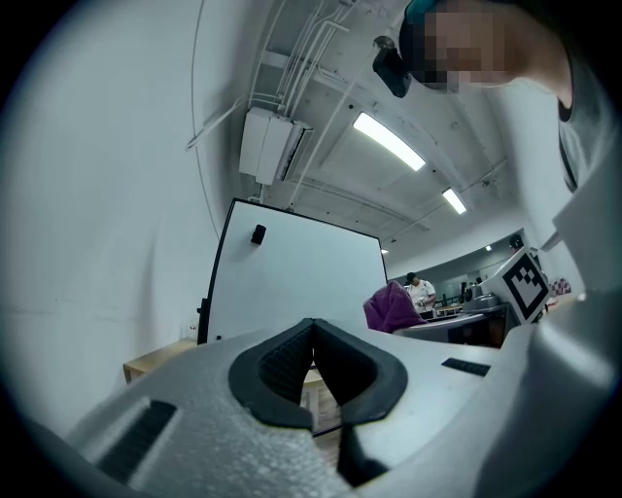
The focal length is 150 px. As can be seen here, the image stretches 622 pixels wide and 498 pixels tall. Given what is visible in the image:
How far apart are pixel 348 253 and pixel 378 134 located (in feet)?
4.640

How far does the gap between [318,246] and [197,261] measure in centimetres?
135.4

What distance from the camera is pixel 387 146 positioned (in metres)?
1.429

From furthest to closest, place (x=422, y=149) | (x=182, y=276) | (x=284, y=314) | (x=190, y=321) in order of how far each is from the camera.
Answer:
(x=422, y=149) → (x=190, y=321) → (x=182, y=276) → (x=284, y=314)

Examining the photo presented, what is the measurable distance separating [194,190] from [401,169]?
3179 mm

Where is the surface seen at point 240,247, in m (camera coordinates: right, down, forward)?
(-0.351, 0.002, 0.696)

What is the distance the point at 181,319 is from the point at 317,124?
279.3cm

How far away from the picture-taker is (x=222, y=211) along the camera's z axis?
2.152 m

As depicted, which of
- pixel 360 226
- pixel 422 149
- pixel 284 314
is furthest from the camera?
pixel 360 226

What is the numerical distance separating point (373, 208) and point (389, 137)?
2.200 meters

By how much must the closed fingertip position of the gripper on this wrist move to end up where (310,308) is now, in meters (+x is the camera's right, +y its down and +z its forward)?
(-0.008, 0.272, 0.629)

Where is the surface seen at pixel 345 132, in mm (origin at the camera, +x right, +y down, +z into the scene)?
(508, -1666, 1789)

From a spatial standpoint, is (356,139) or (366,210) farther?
(366,210)

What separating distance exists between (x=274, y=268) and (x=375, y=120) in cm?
171.6

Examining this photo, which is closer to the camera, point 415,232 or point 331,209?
point 331,209

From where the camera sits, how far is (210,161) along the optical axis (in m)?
1.185

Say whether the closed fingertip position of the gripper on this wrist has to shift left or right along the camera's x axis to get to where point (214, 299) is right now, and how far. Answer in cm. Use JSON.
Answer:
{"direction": "left", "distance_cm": 42.9}

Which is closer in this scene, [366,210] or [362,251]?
[362,251]

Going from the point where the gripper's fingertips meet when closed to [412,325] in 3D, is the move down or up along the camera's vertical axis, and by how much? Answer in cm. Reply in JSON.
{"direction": "down", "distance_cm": 3.3}

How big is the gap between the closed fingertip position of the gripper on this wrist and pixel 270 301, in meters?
0.626

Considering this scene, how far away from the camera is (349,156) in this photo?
220.6cm

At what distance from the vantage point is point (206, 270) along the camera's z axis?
169.9cm

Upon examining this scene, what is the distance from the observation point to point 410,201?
124.38 inches

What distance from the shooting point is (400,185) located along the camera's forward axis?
2720mm

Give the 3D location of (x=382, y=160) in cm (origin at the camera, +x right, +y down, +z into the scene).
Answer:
(126.2, -153.5, 221.0)

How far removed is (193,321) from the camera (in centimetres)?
122.1

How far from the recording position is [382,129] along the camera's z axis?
1.248 meters
